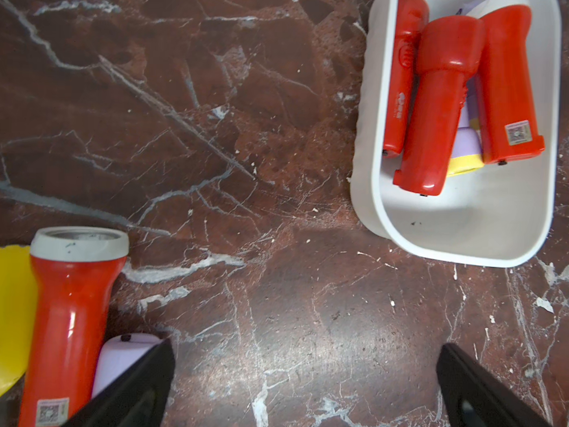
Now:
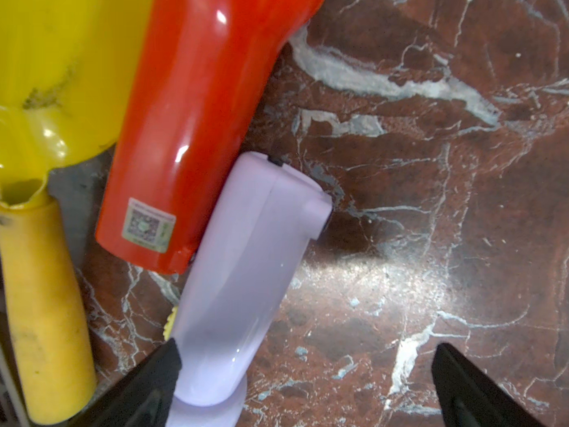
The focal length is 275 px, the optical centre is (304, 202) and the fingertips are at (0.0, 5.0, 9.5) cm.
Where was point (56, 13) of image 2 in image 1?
out of view
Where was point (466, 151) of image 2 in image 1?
[236, 281]
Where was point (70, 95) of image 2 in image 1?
out of view
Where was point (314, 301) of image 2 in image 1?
[186, 406]
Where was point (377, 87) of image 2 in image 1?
[177, 273]
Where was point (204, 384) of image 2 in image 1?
out of view
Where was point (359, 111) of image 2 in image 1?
[172, 287]
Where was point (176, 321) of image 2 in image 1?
out of view
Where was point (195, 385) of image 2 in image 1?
out of view
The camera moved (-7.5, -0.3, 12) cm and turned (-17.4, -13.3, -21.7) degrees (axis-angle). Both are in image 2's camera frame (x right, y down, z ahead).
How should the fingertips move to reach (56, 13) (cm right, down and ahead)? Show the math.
Same point in image 1: out of view, so can't triangulate
Depth: about 8.3 cm
Right of the camera: about -7.6 cm
Down from the camera: about -5.4 cm
From the fingertips = (right, down, depth) - fingertips = (-7.6, -5.4, 8.3) - (0.0, 5.0, 9.5) = (-7.6, -10.4, -1.2) cm
Between the fingers? no
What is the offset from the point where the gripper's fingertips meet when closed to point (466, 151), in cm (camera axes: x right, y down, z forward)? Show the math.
Same point in image 1: (236, 281)
Lens distortion: small
With the camera's turn undone = (236, 281) rotated by (17.4, 13.3, 21.7) degrees = (294, 179)
Parallax in x = 294 - 466 = -172 px
Pixels from centre = 294 - 304 = -10 px
Depth = (focal length * move right - pixels from centre * move ahead) / parallax = (275 * (-7.5) - (-10) * 12) / (-172) = (-2062.5 - (-120)) / (-172) = -1942.5 / (-172) = 11.3 cm
Right of the camera = (x - centre x) * depth / focal length = (466 - 304) * 11.3 / 275 = 6.7 cm
Down from the camera = (y - centre y) * depth / focal length = (151 - 202) * 11.3 / 275 = -2.1 cm
From the fingertips = (right, down, depth) - fingertips = (6.7, -2.1, 11.3) - (0.0, 5.0, 9.5) = (6.7, -7.1, 1.8) cm
Between the fingers? no
